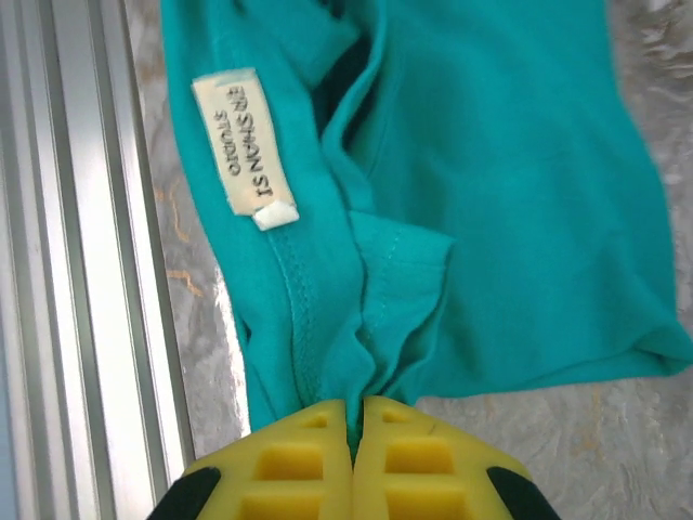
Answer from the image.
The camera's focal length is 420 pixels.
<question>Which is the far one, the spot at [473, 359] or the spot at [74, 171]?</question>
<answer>The spot at [74, 171]</answer>
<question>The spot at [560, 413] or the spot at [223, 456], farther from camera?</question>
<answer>The spot at [560, 413]</answer>
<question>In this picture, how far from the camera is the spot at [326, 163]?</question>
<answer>107 millimetres</answer>
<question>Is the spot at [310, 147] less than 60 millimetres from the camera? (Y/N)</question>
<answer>N</answer>
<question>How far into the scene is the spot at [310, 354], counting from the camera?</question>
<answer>98 millimetres</answer>
